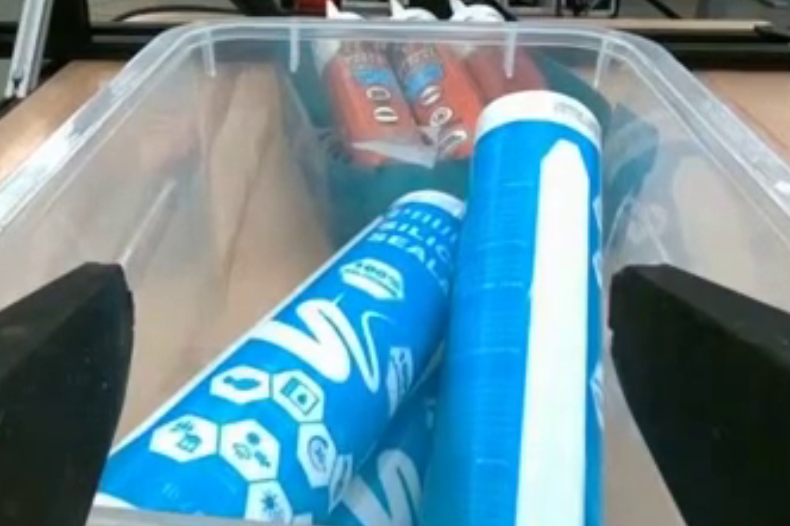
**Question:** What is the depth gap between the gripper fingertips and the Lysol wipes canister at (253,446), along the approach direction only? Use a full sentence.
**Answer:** Measured along the approach axis, the fingertips are short of the Lysol wipes canister at (253,446) by 1.4 inches.

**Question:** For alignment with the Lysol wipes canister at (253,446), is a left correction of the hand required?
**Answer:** Yes

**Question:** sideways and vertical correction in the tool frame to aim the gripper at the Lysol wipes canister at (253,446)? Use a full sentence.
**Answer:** To line the gripper up with the Lysol wipes canister at (253,446) in its own frame, it should move 0.7 inches to the left and 2.4 inches down.

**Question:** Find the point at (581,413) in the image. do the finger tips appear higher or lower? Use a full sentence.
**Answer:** The finger tips are higher in the image.

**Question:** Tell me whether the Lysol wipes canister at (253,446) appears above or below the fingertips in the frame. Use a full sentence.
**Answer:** The Lysol wipes canister at (253,446) appears below the fingertips in the frame.

